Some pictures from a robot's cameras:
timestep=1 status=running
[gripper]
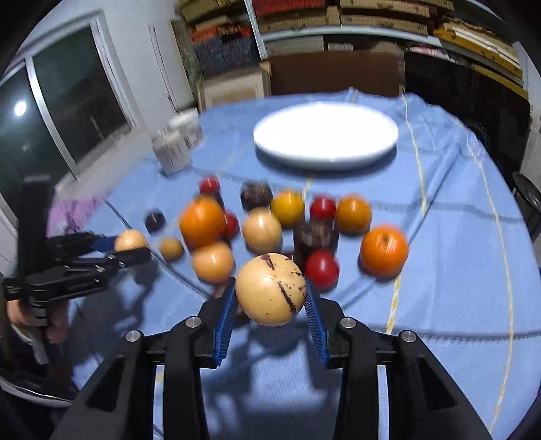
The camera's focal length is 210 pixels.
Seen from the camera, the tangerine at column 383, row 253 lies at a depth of 15.1 cm.
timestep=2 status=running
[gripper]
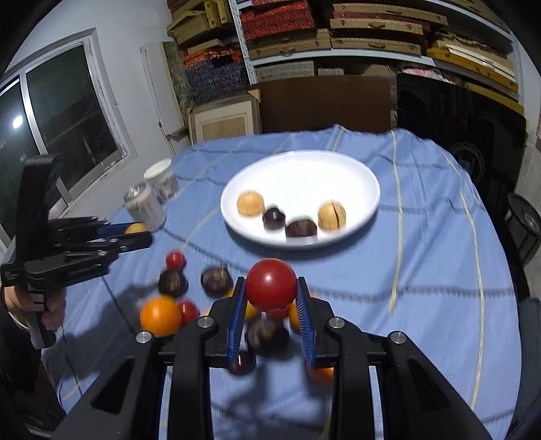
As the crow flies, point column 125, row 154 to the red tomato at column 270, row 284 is 161.3 cm.
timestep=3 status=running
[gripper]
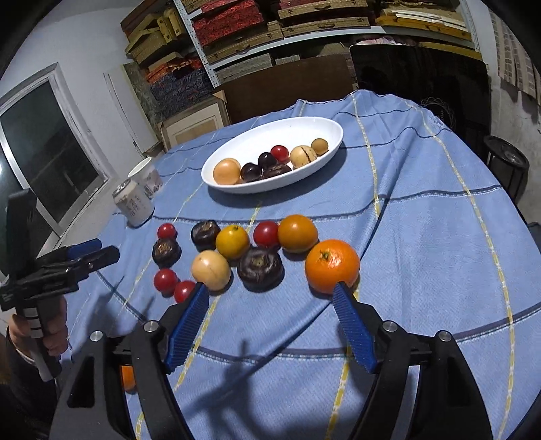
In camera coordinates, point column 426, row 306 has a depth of 12.6 cm.
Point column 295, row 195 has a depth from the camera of 27.4 cm.
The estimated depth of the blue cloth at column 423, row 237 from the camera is 16.6 cm.
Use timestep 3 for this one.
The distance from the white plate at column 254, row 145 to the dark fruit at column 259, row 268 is 32.1 cm.
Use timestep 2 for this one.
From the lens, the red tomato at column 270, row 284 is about 10.8 cm away.
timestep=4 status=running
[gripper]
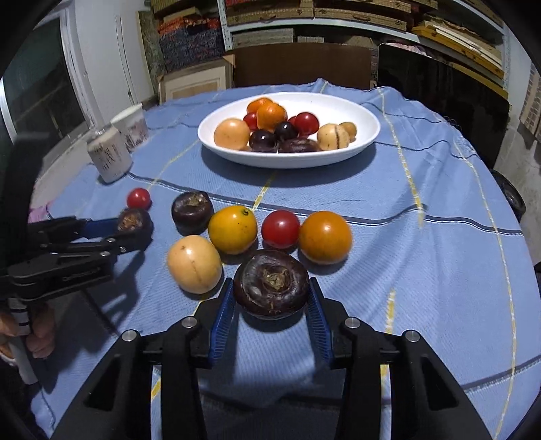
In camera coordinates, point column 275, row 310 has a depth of 10.4 cm.
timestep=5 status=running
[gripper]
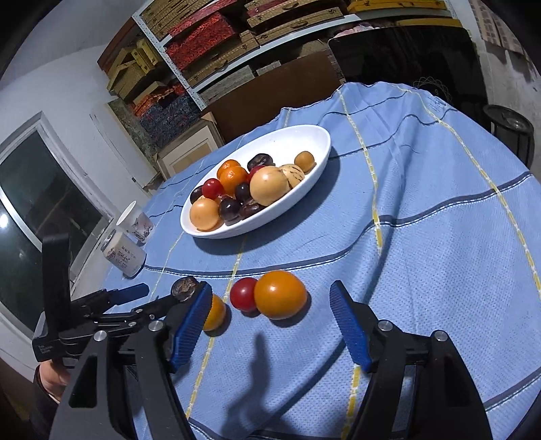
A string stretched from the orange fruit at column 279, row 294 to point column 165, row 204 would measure 51.8 cm.
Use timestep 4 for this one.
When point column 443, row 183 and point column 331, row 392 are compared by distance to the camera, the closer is point column 331, row 392.
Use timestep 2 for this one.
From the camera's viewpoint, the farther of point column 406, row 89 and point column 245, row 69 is point column 245, row 69.
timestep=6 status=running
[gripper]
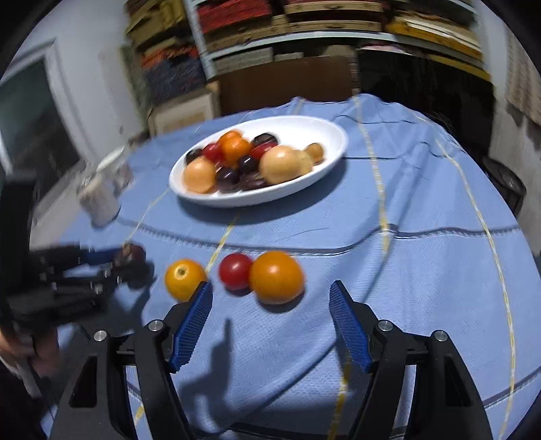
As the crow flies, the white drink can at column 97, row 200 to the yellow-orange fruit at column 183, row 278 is 27.3 cm.
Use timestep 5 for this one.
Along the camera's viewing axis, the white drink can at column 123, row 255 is 32.2 cm out.
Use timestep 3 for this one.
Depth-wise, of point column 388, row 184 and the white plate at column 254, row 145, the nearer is point column 388, row 184.
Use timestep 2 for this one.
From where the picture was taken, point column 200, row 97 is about 141.3 cm away.
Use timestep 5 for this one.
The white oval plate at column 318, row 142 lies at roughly 28.4 cm from the camera.
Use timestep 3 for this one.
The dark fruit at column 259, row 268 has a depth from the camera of 18.7 cm.
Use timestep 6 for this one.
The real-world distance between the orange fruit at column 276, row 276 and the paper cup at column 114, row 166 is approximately 40.2 cm.
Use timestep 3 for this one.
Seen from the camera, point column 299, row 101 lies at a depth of 54.9 cm.
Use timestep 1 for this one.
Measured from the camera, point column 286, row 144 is 35.2 cm away.
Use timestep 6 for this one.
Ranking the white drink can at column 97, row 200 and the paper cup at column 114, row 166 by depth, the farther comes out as the paper cup.
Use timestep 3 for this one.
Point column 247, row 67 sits 106.6 cm from the camera.
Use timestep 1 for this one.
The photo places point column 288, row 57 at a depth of 100.1 cm.
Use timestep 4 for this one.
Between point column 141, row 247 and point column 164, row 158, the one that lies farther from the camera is point column 164, row 158.
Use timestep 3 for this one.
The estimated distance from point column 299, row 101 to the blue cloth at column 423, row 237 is 56.0 cm.
